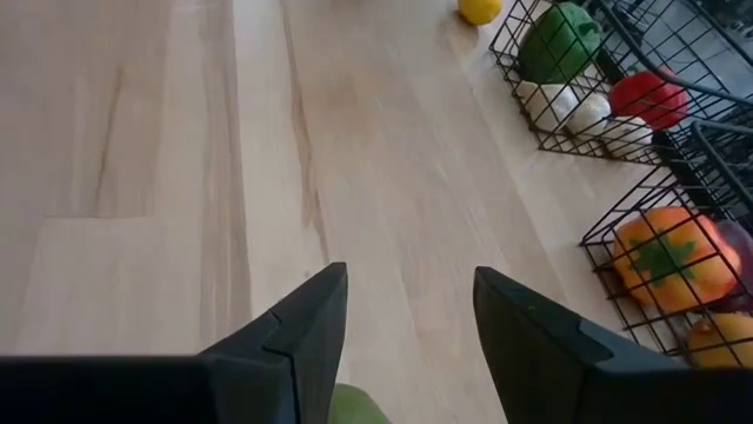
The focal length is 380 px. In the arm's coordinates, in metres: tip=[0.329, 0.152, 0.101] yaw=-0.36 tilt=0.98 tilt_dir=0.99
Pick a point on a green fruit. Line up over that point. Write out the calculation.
Green fruit: at (348, 406)
Spot straight below the gripper: (327, 365)
Gap right in the image ≈ 0.003 m
Gap up in the image ≈ -0.023 m
Image right, in the arm's axes = (cos(yaw), sin(yaw)) = (cos(-0.36), sin(-0.36)) = (0.936, -0.352)
Image up, in the arm's axes = (-sin(yaw), cos(yaw)) = (0.352, 0.936)
Move = gap right · image right + gap up · image up = 0.003 · (0.936, -0.352) + (-0.023) · (0.352, 0.936) = (-0.005, -0.023) m
Target = tip + move = (0.329, 0.152) + (-0.005, -0.023) = (0.324, 0.129) m
Distance to move = √((-0.005)² + (-0.023)²) = 0.024 m
Lined up before the move (within 0.02 m)? 0.024 ≥ 0.02, so no
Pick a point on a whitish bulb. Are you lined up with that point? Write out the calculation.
Whitish bulb: at (555, 94)
Spot straight below the gripper: (327, 365)
Gap right in the image ≈ 0.208 m
Gap up in the image ≈ 0.273 m
Image right, in the arm's axes = (cos(yaw), sin(yaw)) = (cos(-0.36), sin(-0.36)) = (0.936, -0.352)
Image up, in the arm's axes = (-sin(yaw), cos(yaw)) = (0.352, 0.936)
Move = gap right · image right + gap up · image up = 0.208 · (0.936, -0.352) + 0.273 · (0.352, 0.936) = (0.291, 0.182) m
Target = tip + move = (0.329, 0.152) + (0.291, 0.182) = (0.620, 0.334) m
Distance to move = √(0.291² + 0.182²) = 0.343 m
Lined up (within 0.02 m)? 0.343 ≥ 0.02, so no
